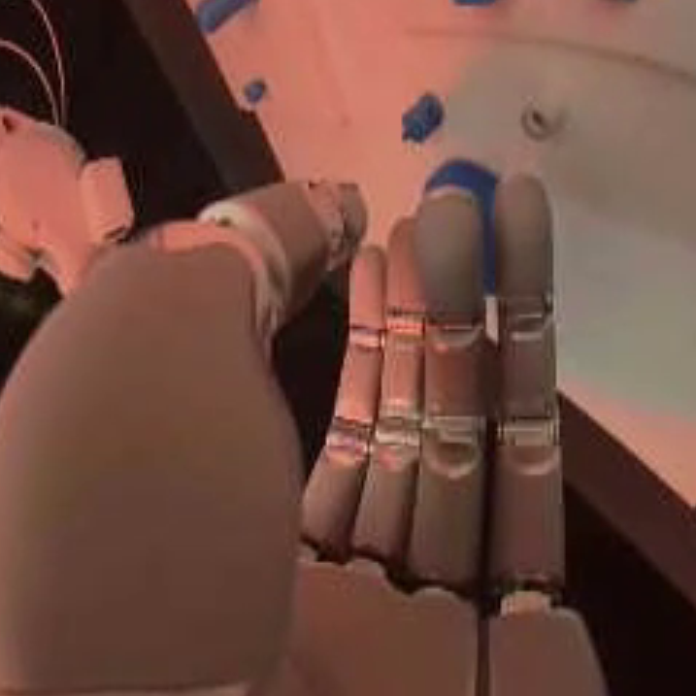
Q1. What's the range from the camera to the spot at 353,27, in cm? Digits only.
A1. 17.2

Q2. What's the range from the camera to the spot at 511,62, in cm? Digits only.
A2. 12.5

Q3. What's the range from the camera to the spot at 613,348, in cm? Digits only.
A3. 16.8

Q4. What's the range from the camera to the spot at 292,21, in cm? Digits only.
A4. 19.8

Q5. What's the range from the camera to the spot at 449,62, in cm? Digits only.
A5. 14.7

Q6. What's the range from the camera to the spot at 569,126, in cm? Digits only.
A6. 12.3

